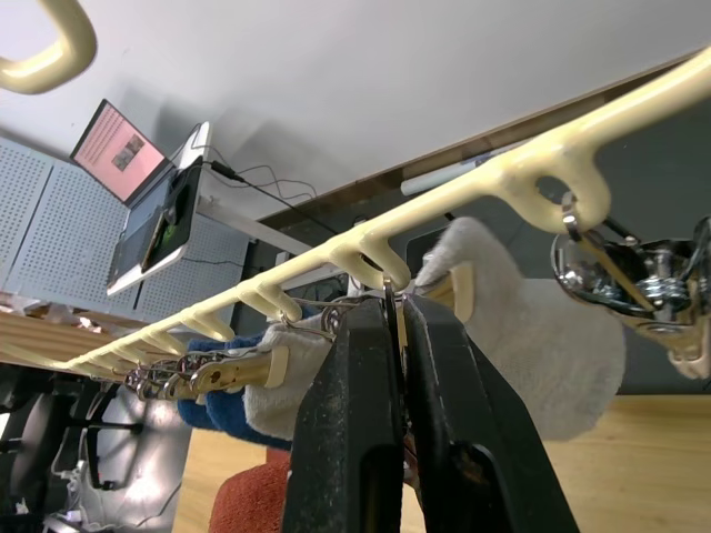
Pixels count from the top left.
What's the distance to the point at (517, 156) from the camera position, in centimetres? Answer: Roughly 8.2 centimetres.
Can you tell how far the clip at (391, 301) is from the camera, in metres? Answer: Roughly 0.102 metres.
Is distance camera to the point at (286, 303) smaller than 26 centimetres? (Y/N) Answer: Y.
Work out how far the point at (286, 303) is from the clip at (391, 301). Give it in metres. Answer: Roughly 0.034 metres.
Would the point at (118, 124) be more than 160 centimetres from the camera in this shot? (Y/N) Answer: N.
